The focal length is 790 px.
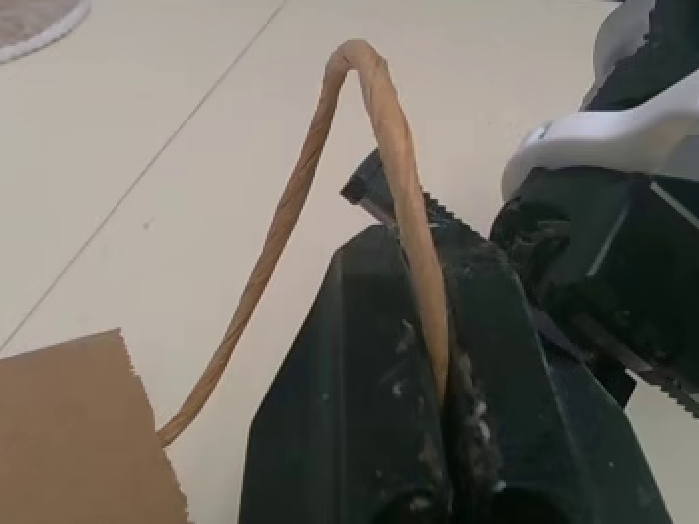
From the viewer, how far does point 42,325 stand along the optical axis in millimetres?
346

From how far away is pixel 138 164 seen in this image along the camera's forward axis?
1.442 ft

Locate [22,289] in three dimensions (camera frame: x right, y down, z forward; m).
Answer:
(-0.150, 0.013, 0.362)

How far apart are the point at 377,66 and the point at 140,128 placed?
0.42 meters

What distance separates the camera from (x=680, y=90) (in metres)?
0.15

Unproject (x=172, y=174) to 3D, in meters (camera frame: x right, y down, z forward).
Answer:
(-0.098, -0.049, 0.433)

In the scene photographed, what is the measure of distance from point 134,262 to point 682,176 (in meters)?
0.30

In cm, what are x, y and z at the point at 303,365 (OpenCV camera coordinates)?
(-0.4, 0.9, 6.9)

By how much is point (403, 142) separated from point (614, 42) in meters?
0.21

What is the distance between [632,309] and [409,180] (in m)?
0.08

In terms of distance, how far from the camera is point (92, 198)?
0.41 m

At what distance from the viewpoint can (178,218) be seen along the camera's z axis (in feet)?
1.33

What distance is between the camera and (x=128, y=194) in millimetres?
419

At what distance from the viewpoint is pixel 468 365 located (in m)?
0.06

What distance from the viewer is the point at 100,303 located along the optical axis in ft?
1.18

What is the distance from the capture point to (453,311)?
68 millimetres

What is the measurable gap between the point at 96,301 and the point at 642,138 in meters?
0.27
